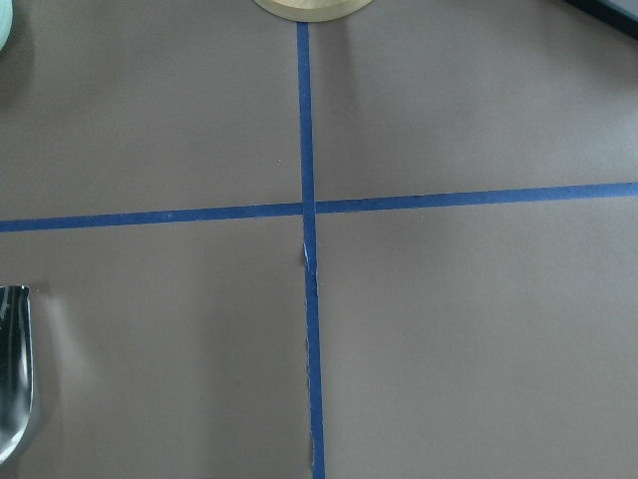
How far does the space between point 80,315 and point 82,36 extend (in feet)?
0.816

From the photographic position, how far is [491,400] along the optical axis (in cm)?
35.0

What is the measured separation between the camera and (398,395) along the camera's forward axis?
1.172ft

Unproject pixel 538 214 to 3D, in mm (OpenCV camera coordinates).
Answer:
(170, -19, 358)

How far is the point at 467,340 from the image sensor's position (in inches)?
13.99

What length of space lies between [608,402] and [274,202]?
0.297 m

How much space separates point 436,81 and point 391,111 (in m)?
0.043

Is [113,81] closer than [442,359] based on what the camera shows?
No

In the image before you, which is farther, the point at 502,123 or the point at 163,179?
the point at 163,179

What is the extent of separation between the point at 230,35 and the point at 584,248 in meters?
0.337

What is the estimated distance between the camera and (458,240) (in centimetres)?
36.3

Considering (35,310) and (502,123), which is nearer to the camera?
(502,123)

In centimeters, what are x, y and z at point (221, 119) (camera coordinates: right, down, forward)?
(-8.4, -10.1, 39.3)

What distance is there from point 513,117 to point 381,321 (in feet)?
0.635

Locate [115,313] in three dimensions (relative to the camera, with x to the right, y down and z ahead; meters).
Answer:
(-0.173, 0.064, 0.389)

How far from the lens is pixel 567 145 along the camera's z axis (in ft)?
1.181

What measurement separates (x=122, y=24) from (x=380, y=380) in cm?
37.9

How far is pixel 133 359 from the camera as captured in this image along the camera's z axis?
38.4 cm

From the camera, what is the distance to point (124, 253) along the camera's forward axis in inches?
15.45

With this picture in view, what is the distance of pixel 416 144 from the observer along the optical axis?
37.3 cm

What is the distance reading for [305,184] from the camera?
38.0cm
